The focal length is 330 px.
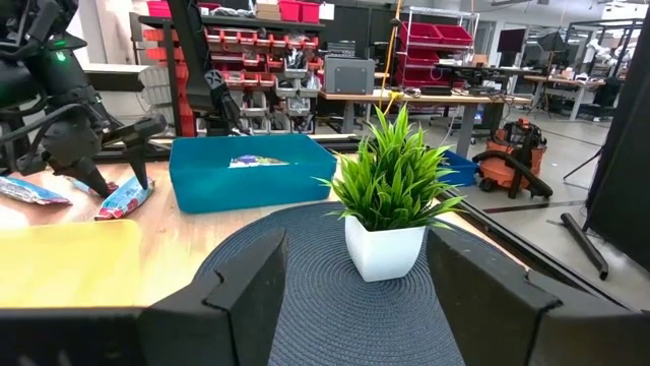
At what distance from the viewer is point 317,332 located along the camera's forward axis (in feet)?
0.954

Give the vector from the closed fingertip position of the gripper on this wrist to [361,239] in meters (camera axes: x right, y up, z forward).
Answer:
(0.025, -0.037, 0.229)

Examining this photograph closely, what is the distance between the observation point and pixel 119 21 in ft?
13.466

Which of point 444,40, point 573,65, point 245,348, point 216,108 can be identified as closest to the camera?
point 245,348

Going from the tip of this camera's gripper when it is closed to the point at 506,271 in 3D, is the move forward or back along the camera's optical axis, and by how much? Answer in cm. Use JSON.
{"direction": "back", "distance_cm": 3.6}

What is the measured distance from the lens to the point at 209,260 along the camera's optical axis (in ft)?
1.248

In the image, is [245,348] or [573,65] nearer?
[245,348]

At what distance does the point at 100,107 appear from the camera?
430mm

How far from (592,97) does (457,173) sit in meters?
3.848

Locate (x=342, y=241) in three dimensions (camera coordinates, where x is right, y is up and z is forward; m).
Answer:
(0.021, -0.073, 0.428)

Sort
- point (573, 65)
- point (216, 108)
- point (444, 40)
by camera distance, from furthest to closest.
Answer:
point (573, 65)
point (444, 40)
point (216, 108)

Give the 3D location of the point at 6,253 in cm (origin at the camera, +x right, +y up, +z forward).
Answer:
(-36.6, -7.9, 37.4)

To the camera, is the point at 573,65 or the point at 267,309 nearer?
the point at 267,309

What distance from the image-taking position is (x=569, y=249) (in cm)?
197.6

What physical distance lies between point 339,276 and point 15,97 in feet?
1.359

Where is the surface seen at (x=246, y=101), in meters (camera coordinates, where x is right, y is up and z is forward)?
(-0.536, 0.560, 2.201)

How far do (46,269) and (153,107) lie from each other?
8.628 ft

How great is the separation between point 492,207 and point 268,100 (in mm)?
1810

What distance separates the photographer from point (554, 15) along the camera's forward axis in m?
4.447

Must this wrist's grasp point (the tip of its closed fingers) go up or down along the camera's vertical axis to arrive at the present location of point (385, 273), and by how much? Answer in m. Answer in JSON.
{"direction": "down", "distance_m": 0.077}

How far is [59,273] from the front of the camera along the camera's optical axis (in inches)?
13.71

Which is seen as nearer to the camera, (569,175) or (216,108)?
(216,108)

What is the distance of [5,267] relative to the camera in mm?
352

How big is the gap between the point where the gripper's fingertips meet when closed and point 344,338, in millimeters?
211

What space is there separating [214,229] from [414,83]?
3.528 m

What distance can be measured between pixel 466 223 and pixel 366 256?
0.766 feet

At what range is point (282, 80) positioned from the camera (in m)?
2.207
